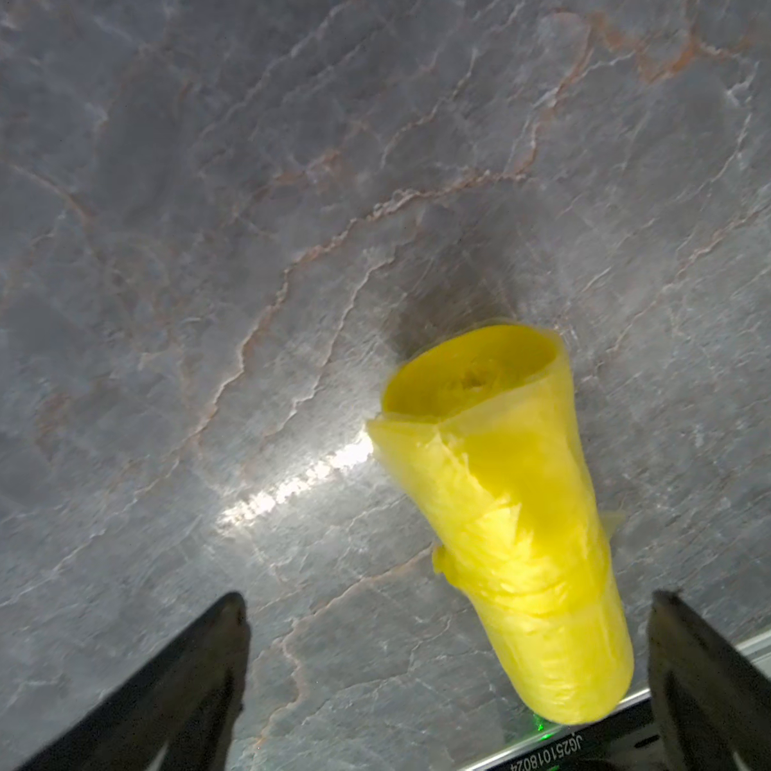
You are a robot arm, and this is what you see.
Q1. How far is the yellow roll seen at (472, 432) from the end of the gripper fingers, in mm? A rough figure will do.
A1. 40 millimetres.

